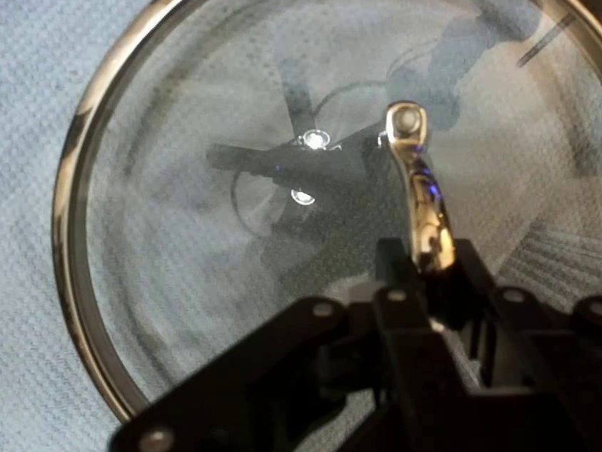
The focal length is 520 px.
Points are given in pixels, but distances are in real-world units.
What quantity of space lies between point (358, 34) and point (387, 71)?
0.88 inches

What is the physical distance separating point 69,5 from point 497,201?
22.3 cm

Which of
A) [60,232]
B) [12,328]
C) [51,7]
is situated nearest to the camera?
[60,232]

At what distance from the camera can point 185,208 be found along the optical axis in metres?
0.260

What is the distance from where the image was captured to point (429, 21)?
0.823 ft

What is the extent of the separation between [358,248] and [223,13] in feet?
0.423

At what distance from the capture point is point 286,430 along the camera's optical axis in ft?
0.356

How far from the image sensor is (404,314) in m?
0.120

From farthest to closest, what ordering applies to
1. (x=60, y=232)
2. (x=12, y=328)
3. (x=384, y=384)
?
(x=12, y=328) > (x=60, y=232) > (x=384, y=384)

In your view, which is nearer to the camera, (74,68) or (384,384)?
(384,384)

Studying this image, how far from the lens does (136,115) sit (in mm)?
248

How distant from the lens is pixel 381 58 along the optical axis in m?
0.253

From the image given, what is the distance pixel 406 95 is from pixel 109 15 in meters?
0.143

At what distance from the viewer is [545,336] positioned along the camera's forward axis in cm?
10.1

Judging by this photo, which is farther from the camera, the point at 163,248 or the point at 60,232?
the point at 163,248

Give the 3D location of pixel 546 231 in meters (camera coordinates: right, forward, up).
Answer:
(0.126, 0.260, -0.003)

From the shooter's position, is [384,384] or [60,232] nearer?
[384,384]

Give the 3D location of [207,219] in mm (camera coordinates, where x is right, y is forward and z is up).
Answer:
(-46, 262, 3)

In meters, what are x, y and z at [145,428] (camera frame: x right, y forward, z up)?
(-0.025, 0.086, -0.033)

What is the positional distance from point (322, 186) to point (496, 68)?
10.4 cm

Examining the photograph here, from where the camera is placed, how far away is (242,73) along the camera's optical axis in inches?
9.93

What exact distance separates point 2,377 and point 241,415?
0.752 feet

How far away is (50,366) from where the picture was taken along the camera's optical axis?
269mm
